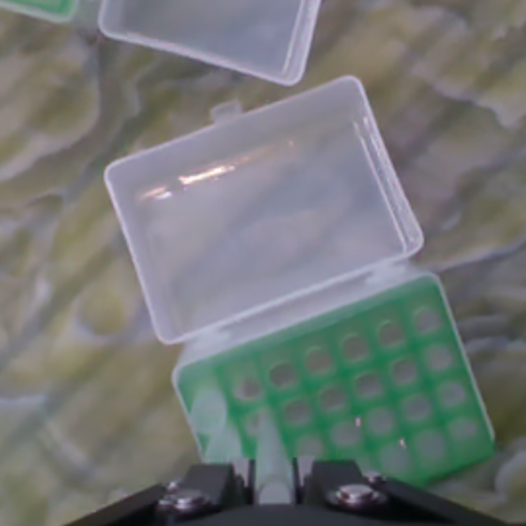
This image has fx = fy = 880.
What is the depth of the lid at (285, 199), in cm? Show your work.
Physical size ≈ 15.5 cm
Opposite edges: (133, 258), (389, 160)
Apparent size = √((389 - 133)² + (258 - 160)²) = 274 px
Depth = focal length · physical size / apparent size = 880 · 15.5 / 274 = 49.8 cm
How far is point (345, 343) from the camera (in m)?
0.387
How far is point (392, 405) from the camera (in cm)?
38.8
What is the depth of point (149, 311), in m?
0.514
